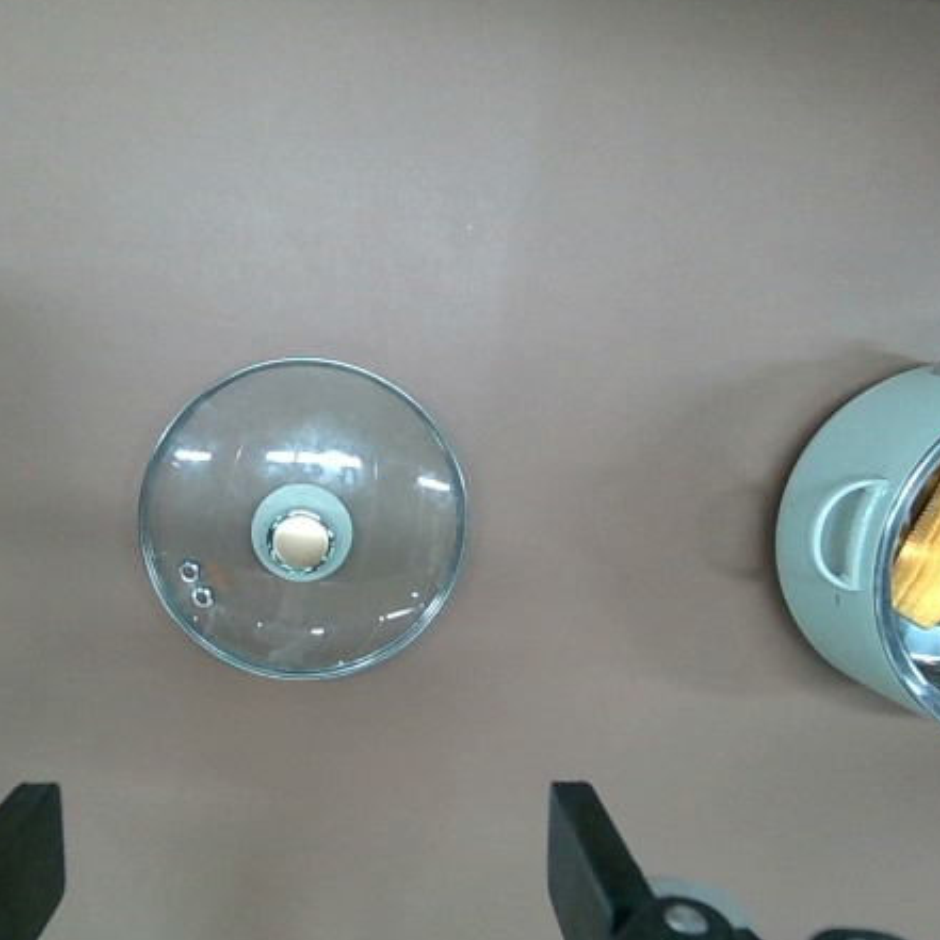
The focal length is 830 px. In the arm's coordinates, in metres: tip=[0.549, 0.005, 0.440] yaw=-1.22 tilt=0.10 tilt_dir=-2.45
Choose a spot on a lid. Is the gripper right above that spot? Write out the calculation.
Lid: pixel (303, 510)
Spot straight below the gripper: (324, 461)
Error right in the image ~ -0.014 m
Error up in the image ~ -0.027 m
Image right, in the arm's axes = (cos(yaw), sin(yaw)) = (cos(-1.22), sin(-1.22)) = (0.344, -0.939)
Image up, in the arm's axes = (-sin(yaw), cos(yaw)) = (0.939, 0.344)
Move = error right * image right + error up * image up = -0.014 * (0.344, -0.939) + (-0.027) * (0.939, 0.344) = (-0.030, 0.004) m
New position = tip + move = (0.549, 0.005) + (-0.030, 0.004) = (0.519, 0.009) m
Length of the move = sqrt((-0.030)**2 + 0.004**2) = 0.030 m
Lined up (within 0.02 m)? 0.030 >= 0.02, so no
